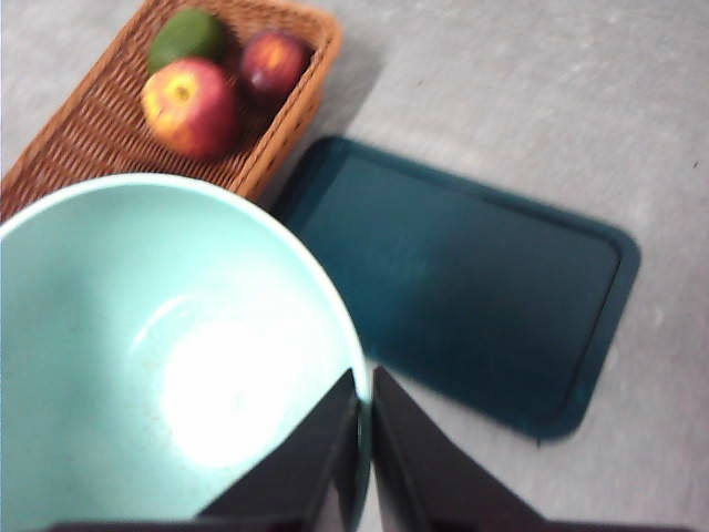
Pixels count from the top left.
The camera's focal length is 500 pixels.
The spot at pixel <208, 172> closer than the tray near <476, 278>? no
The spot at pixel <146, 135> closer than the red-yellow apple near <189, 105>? no
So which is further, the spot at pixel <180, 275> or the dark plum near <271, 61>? The dark plum near <271, 61> sits farther back.
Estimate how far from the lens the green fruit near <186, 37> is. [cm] The camera is 41.2 centimeters from the green fruit near <186, 37>.
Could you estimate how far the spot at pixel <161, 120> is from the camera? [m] Roughly 0.378 meters from the viewpoint.
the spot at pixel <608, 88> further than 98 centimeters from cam no
